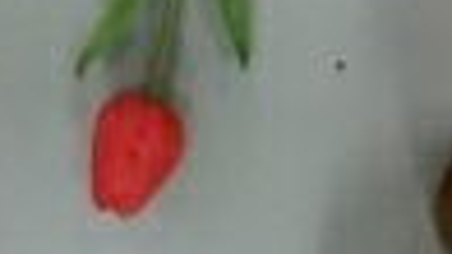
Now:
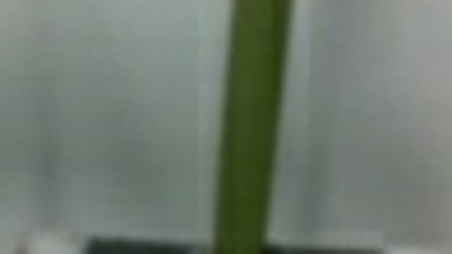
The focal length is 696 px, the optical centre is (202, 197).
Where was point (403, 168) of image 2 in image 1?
out of view
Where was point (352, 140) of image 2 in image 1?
out of view
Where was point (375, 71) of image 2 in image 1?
out of view
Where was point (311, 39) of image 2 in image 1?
out of view
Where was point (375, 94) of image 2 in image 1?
out of view
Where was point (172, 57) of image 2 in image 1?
out of view
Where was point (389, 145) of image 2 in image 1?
out of view
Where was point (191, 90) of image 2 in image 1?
out of view
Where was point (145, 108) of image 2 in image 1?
out of view
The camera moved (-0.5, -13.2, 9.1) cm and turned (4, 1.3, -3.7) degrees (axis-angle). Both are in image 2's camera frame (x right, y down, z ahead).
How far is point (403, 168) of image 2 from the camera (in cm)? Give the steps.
In image 1: out of view, so can't triangulate
Estimated depth ≈ 33.5 cm
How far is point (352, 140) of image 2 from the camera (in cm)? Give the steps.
In image 1: out of view, so can't triangulate
Estimated depth ≈ 33.2 cm
